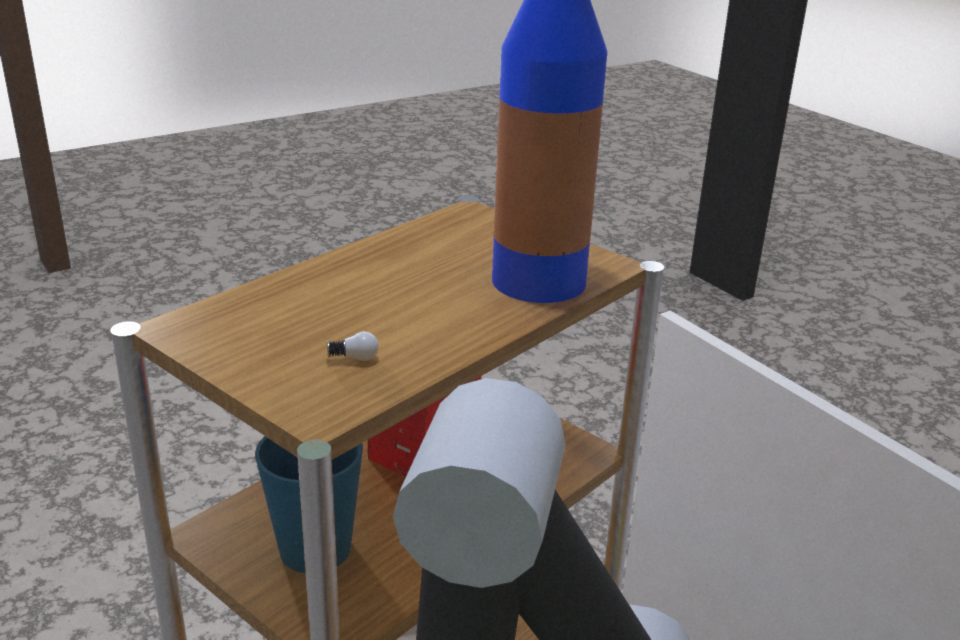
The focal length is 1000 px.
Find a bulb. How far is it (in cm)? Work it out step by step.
Location: (355, 347)
Endpoints: (327, 346), (378, 346)
Span in the image = 378 - 327 = 51 px
Physical span ≈ 3.4 cm
Distance = focal length × physical span / span in the image = 1000 × 3.4 / 51 = 66.7 cm
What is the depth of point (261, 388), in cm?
65.2
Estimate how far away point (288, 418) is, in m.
0.623
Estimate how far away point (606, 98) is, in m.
5.996
